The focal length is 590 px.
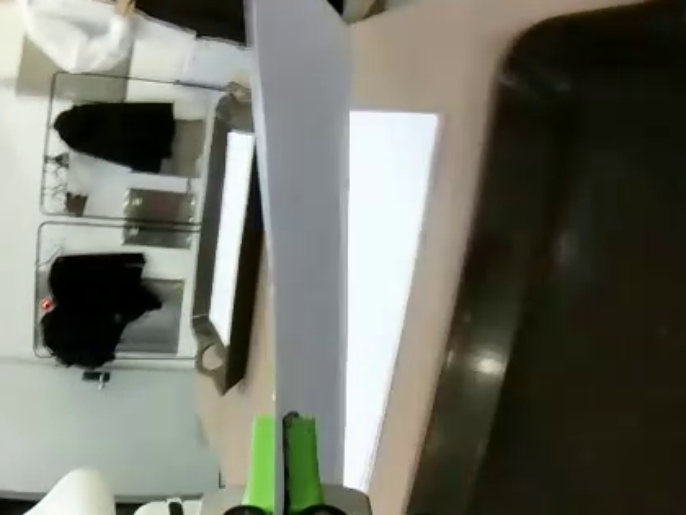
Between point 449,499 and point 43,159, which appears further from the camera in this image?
point 43,159

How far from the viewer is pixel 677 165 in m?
0.193

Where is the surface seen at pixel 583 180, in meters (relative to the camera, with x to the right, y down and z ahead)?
(0.104, -0.033, 0.239)

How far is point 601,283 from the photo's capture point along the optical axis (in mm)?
226

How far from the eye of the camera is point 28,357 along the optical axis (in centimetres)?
449.5

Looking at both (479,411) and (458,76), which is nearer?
(479,411)

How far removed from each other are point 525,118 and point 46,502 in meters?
1.052

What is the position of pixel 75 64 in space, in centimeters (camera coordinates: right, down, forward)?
(-98.7, -73.7, 198.3)

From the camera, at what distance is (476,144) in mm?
322

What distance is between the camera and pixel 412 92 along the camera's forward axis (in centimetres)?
39.2

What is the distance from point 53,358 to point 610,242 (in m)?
5.120

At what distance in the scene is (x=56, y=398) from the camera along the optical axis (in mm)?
4618

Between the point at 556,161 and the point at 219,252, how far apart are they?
702 millimetres

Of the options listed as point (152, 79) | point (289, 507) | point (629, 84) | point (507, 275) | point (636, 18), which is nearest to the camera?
point (289, 507)

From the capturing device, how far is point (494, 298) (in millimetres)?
275

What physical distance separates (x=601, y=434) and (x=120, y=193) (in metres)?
4.665

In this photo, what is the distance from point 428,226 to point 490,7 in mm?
138

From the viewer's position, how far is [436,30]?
36.7 centimetres

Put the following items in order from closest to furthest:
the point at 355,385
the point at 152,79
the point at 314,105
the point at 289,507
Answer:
the point at 289,507 → the point at 314,105 → the point at 355,385 → the point at 152,79

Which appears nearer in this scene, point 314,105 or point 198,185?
point 314,105

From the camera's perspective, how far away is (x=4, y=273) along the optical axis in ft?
14.050

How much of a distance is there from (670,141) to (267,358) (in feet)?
1.744

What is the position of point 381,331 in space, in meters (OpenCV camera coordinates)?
(0.027, 0.051, 0.410)
